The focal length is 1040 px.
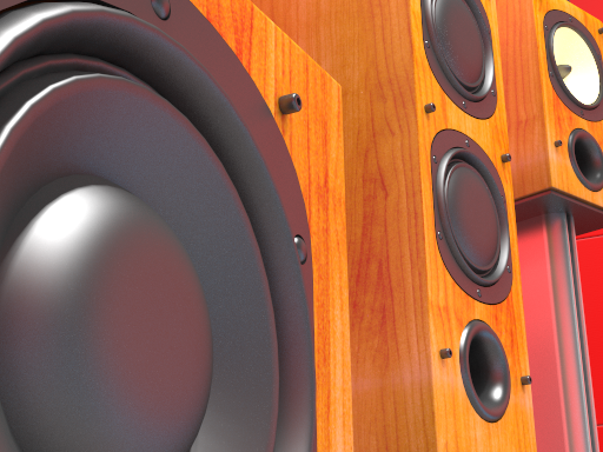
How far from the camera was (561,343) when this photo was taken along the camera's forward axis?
154 centimetres

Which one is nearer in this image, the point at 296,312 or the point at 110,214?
the point at 110,214

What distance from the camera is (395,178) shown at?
103cm

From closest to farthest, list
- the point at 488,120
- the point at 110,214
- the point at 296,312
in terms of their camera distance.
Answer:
the point at 110,214 < the point at 296,312 < the point at 488,120

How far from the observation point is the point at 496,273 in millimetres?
1096

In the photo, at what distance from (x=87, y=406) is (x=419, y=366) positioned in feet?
2.13

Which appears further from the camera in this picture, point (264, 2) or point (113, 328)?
point (264, 2)

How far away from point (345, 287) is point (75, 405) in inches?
9.1

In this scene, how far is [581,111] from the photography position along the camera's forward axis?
1.63 meters

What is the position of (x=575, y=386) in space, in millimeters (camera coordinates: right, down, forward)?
(390, 230, 1514)

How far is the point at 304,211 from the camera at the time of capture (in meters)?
0.51

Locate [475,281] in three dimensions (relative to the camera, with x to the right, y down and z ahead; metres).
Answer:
(0.17, 0.06, 1.06)

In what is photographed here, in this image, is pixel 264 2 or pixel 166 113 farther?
pixel 264 2

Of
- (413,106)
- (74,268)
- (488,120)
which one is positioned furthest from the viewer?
(488,120)

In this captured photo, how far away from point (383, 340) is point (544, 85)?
2.39 feet

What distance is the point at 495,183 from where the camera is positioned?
1134 mm

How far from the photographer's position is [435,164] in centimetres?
104

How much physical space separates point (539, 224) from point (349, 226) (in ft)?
2.09

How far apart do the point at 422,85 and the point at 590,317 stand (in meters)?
1.88

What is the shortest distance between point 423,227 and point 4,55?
2.34ft

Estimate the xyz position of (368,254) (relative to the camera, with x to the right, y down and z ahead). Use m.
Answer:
(0.06, 0.03, 1.03)

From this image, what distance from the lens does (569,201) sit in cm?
156

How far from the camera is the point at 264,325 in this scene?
0.46m
